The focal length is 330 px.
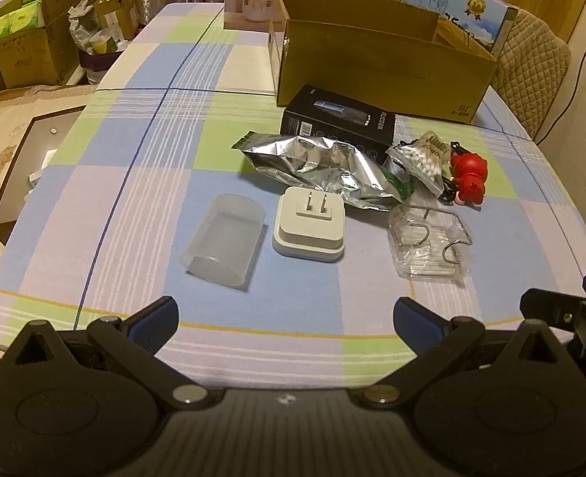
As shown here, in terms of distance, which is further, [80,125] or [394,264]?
[80,125]

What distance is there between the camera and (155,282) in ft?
0.848

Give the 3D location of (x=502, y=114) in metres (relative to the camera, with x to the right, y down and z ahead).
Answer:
(0.432, -0.246, 0.539)

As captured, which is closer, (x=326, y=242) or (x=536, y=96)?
(x=326, y=242)

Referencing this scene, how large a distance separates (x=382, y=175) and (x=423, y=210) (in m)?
0.057

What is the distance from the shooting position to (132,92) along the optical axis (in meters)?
0.413

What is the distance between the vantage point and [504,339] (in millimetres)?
79

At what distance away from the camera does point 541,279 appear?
1.026ft

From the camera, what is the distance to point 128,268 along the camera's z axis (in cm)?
26.1

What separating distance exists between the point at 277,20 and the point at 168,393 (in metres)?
0.483

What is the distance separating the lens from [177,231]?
0.291 meters

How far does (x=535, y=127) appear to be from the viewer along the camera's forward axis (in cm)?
89.2

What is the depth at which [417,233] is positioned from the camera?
0.309 meters

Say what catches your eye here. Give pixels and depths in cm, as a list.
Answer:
- desk (141, 187): 31.5 cm
- white plug adapter (309, 223): 28.2 cm

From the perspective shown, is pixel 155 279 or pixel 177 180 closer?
pixel 155 279

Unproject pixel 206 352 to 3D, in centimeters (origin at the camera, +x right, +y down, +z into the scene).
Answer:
(-6.6, 8.7, 23.5)

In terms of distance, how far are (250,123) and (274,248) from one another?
0.193 m

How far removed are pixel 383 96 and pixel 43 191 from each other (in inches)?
18.22
